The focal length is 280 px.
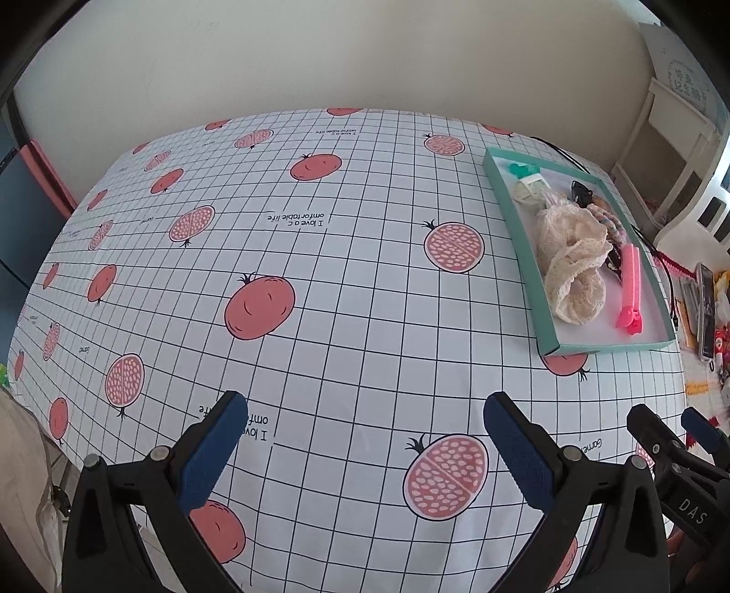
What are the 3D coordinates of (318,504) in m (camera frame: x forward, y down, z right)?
(0.169, 0.139, -0.033)

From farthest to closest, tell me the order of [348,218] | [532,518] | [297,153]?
[297,153]
[348,218]
[532,518]

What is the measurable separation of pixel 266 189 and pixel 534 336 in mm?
348

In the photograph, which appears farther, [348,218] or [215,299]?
[348,218]

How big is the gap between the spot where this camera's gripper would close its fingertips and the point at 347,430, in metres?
0.083

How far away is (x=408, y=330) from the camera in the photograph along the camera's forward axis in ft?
0.752

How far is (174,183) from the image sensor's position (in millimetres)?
358

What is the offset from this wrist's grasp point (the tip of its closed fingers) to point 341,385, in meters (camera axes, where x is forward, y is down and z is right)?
(0.080, 0.020, -0.017)

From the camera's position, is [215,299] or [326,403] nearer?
[326,403]

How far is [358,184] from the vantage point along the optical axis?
316mm

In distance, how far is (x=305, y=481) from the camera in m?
0.177

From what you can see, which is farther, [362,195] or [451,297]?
[362,195]

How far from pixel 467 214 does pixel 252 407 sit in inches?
11.50

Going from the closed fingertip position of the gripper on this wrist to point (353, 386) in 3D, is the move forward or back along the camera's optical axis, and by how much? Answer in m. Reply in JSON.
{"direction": "forward", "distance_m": 0.079}

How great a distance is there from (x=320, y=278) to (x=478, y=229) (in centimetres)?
17.7

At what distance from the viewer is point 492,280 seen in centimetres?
24.9

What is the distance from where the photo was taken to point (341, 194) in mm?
308

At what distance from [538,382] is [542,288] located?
82 mm

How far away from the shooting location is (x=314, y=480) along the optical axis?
178 millimetres

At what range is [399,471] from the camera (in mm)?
180

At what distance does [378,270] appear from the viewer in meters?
0.257

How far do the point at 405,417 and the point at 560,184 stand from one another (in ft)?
1.335

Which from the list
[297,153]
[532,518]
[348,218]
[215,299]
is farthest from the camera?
[297,153]

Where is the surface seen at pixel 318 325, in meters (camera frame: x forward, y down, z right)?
(0.234, 0.009, -0.038)

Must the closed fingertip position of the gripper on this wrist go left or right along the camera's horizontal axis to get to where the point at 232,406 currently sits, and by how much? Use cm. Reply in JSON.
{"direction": "left", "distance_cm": 4.8}

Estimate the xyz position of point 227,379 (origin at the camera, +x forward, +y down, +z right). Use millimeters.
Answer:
(214, 55, -115)

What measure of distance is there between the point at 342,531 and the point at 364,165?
39.7cm
